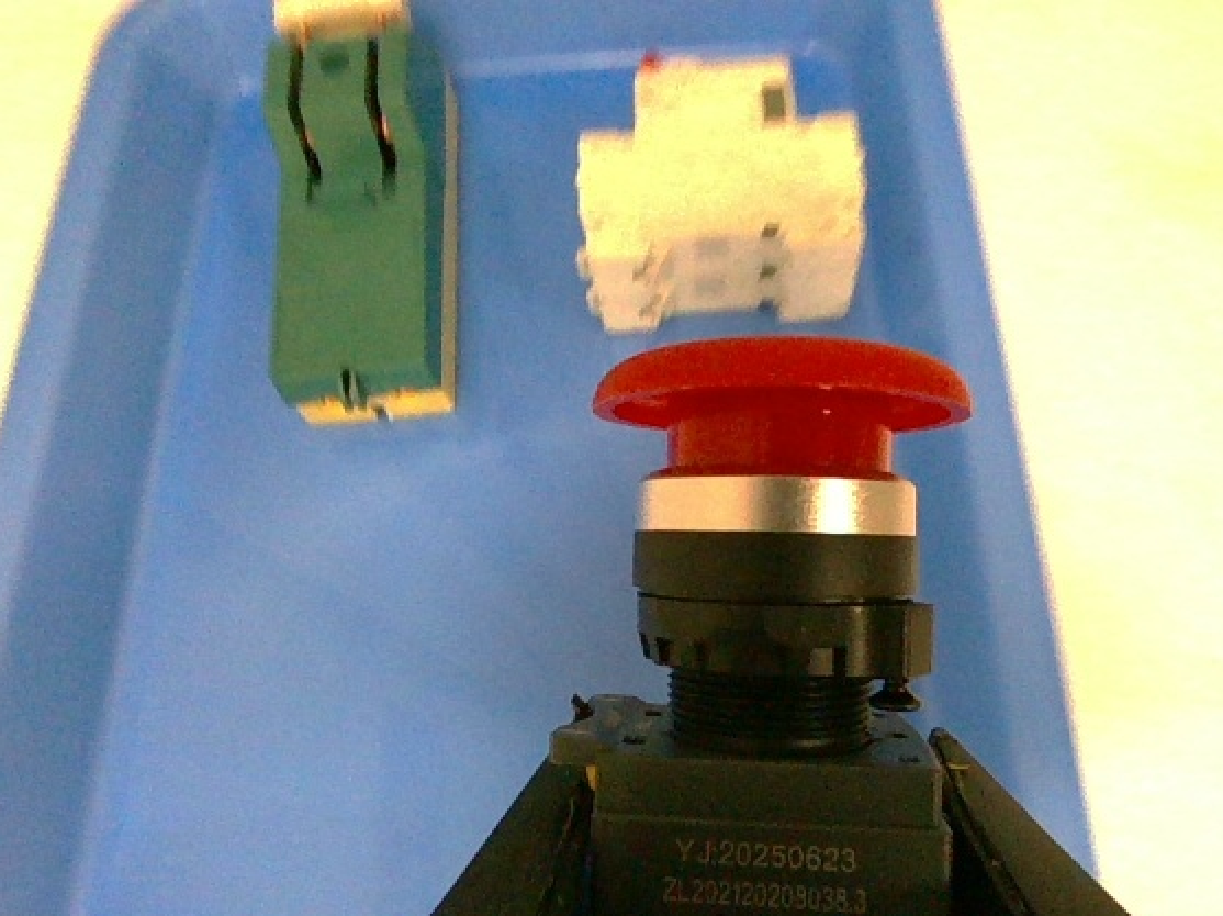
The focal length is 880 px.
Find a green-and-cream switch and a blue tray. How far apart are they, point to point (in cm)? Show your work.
Green-and-cream switch: at (358, 218), depth: about 24.0 cm
Blue tray: at (161, 725), depth: about 22.8 cm
Difference across the image: about 14.5 cm
Depth difference = 24.0 - 22.8 = 1.2 cm
Total distance = sqrt(difference across the image^2 + depth difference^2) = sqrt(14.5^2 + 1.2^2) = 14.5 cm
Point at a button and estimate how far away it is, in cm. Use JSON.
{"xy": [782, 550], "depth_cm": 7.8}
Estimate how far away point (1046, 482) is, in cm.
24.0
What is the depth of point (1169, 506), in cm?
23.5
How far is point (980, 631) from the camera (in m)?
0.200
